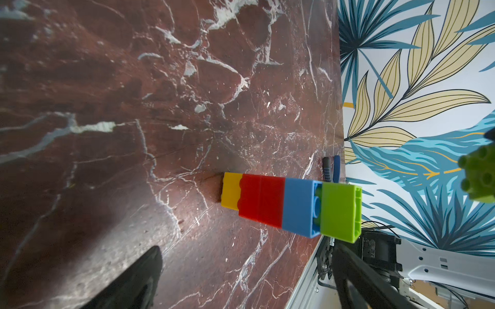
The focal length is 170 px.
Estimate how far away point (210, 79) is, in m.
0.170
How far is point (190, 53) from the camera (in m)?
0.153
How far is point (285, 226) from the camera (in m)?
0.111
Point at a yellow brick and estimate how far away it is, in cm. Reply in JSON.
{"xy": [231, 191], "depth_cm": 16.3}
